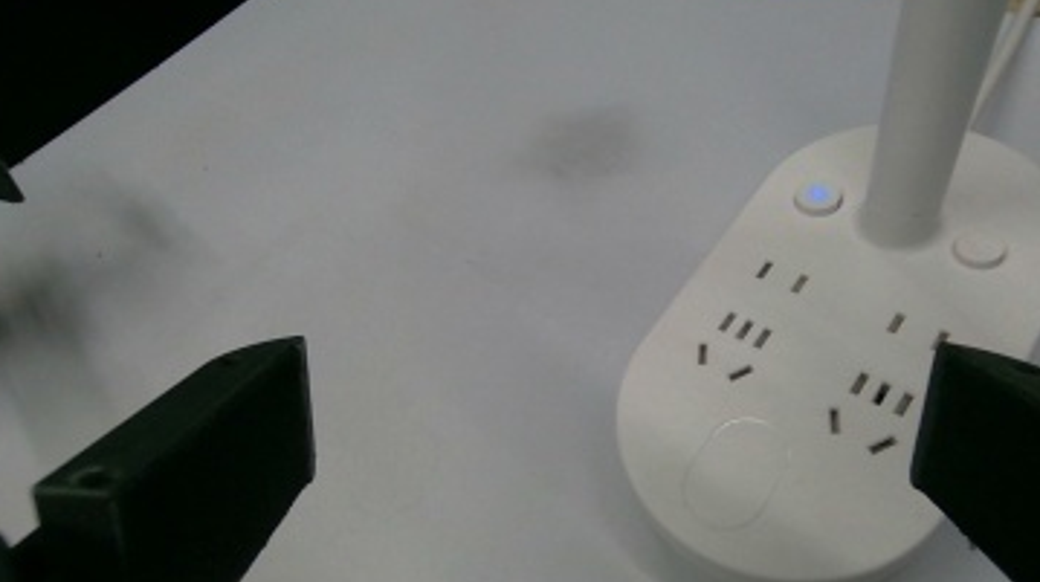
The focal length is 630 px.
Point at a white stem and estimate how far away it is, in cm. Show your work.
Pixel: (931, 94)
Edges: (887, 90), (972, 109)
Size in the image = sqrt((972 - 887)^2 + (109 - 90)^2) = 87 px
Actual size ≈ 2.2 cm
Depth = focal length * actual size / size in the image = 630 * 2.2 / 87 = 15.9 cm
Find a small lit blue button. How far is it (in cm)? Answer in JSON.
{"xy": [815, 195], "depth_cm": 22.3}
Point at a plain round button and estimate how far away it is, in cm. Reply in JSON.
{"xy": [980, 250], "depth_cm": 19.3}
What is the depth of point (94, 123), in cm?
49.4
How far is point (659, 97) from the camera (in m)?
0.321
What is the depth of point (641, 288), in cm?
25.9
